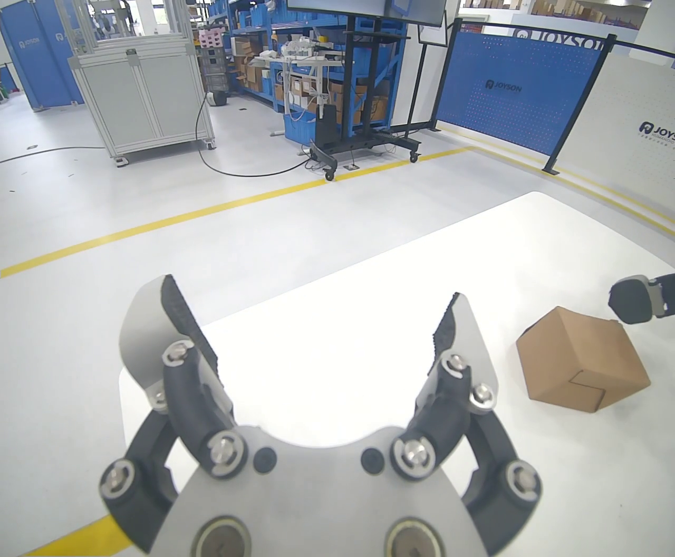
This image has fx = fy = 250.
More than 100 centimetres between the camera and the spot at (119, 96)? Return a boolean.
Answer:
true
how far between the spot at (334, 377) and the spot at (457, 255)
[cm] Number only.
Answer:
33.1
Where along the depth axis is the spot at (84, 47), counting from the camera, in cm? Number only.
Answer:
163.8
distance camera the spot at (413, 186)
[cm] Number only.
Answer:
206.9
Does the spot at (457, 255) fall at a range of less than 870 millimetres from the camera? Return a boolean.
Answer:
true
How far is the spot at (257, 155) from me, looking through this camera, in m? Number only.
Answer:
2.464
